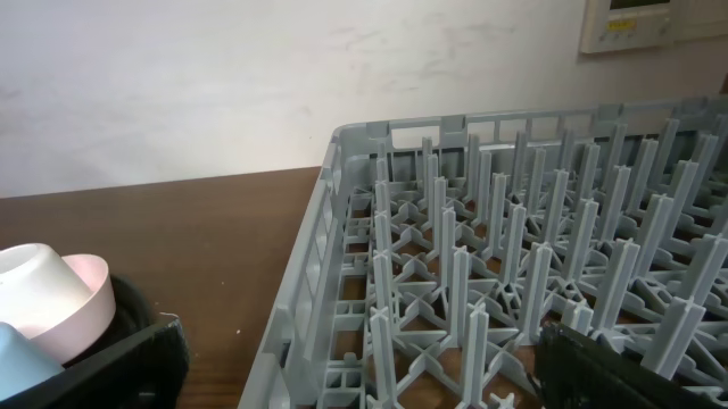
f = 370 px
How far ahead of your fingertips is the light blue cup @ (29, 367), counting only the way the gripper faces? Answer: 9.4cm
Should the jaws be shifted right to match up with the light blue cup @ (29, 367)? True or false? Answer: False
